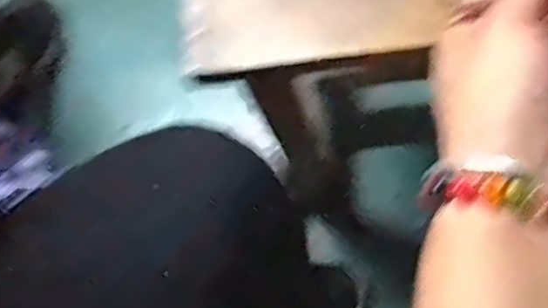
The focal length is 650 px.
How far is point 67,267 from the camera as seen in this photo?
830 millimetres

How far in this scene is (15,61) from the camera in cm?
92.6

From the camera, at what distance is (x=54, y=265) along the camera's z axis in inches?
32.94

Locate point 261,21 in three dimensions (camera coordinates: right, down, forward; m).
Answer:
(-0.007, -0.091, 0.449)

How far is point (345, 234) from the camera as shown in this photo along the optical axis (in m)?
0.787

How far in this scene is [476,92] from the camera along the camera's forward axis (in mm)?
252

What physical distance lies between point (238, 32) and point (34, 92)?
1.822 ft

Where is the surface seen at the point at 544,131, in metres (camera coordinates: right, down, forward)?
(0.104, -0.008, 0.237)

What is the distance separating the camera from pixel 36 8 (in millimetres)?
959

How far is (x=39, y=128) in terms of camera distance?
0.917m

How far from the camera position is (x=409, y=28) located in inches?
16.70

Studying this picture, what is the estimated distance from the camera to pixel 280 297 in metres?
0.898

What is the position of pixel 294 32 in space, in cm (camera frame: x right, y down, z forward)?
(1.5, -8.3, 44.2)
